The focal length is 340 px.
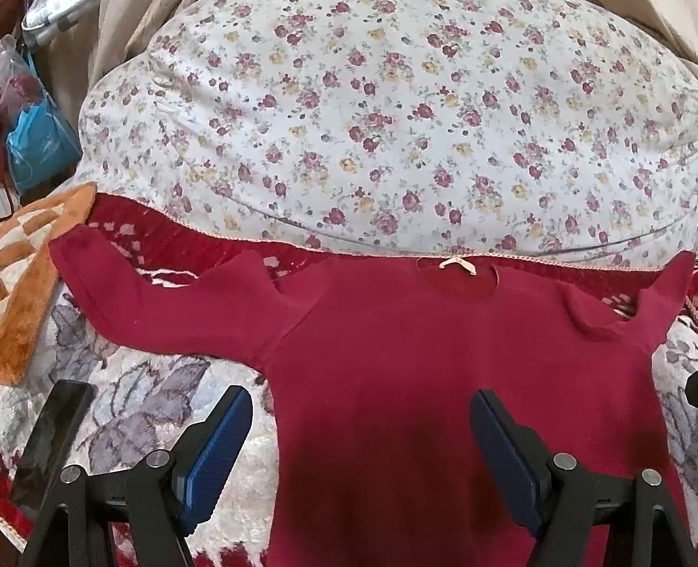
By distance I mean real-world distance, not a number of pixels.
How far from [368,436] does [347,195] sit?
1.183ft

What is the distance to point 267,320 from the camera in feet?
0.95

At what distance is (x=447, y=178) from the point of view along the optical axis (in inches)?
18.12

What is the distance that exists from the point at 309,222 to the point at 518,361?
0.35m

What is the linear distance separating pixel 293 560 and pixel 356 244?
42.3 cm

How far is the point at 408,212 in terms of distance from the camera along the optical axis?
1.561 feet

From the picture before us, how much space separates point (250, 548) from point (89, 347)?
1.029 ft

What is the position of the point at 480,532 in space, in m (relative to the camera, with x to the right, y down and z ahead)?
(0.075, 0.142, 0.143)

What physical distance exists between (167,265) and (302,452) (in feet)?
1.23

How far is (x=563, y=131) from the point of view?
1.454 ft

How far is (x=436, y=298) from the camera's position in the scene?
35.1cm

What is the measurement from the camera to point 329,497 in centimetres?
17.0

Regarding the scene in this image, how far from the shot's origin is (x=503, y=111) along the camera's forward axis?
443 millimetres

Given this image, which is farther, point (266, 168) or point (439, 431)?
point (266, 168)

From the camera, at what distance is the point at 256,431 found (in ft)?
0.74

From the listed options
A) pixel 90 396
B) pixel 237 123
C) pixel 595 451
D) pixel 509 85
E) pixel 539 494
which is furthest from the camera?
pixel 237 123

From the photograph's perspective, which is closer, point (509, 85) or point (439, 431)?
point (439, 431)

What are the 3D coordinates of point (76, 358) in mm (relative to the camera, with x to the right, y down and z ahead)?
(-325, 80, 293)

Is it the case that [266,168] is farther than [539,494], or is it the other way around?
[266,168]

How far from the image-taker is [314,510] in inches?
6.42

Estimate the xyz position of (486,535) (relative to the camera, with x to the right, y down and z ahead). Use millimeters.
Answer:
(79, 144, 141)

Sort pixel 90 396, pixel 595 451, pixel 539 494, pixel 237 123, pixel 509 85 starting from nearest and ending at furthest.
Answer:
pixel 539 494
pixel 595 451
pixel 90 396
pixel 509 85
pixel 237 123

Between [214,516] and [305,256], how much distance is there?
1.202ft
